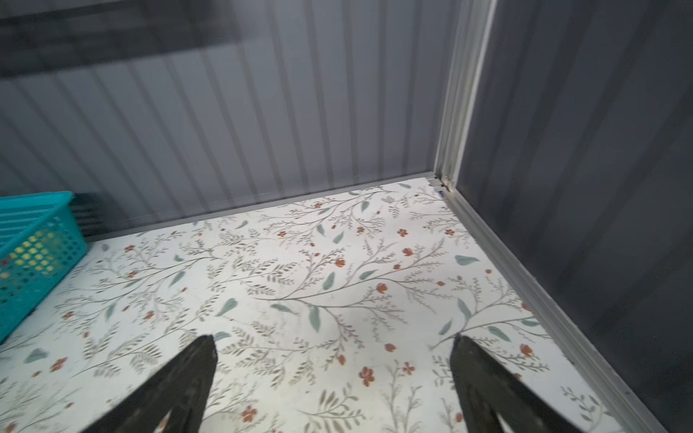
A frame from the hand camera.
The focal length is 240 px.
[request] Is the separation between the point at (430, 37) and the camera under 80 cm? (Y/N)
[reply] Y
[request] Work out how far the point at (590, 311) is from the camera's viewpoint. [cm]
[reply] Around 29.2 cm.
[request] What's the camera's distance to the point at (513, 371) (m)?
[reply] Roughly 0.253 m from the viewpoint.
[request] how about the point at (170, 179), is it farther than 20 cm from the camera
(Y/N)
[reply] Y
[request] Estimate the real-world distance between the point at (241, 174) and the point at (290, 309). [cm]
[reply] It's about 29.3 cm.
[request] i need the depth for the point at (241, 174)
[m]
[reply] The camera is 0.506 m from the point at (241, 174).
